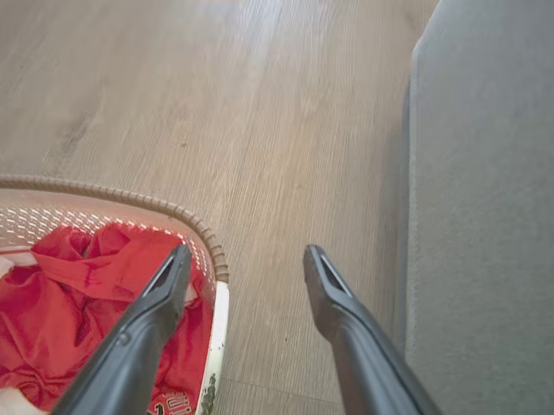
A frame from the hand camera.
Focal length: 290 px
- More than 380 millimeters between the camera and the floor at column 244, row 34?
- Yes
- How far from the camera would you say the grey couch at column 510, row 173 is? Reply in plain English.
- The grey couch at column 510, row 173 sits 187 millimeters from the camera.
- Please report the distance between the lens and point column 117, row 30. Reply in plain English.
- The distance between the lens and point column 117, row 30 is 523 millimeters.
